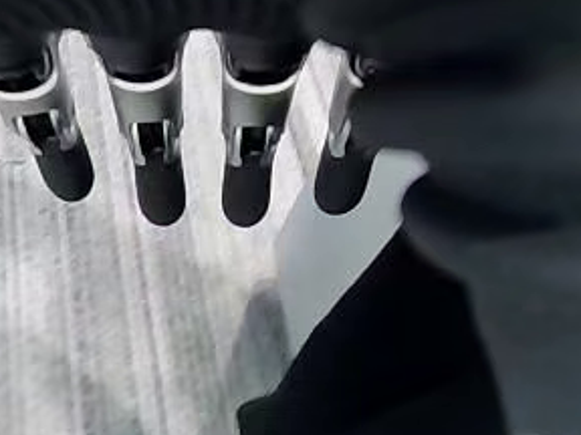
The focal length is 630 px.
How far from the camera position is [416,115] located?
5.8 cm

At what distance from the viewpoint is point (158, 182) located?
19.7 centimetres

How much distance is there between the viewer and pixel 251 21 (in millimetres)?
74

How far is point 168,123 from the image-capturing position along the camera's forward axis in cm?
15.8

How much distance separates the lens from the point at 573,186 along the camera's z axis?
0.160ft

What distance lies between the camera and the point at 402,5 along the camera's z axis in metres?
0.054

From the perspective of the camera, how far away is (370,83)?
6.5 centimetres

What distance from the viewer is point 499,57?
0.171 feet

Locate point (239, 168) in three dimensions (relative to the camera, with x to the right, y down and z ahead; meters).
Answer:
(-0.016, -0.015, 0.202)

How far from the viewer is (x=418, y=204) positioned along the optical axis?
2.68 inches

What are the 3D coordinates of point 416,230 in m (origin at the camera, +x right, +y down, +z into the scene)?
(0.013, 0.002, 0.069)

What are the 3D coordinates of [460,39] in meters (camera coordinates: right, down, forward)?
(0.013, -0.013, 0.053)
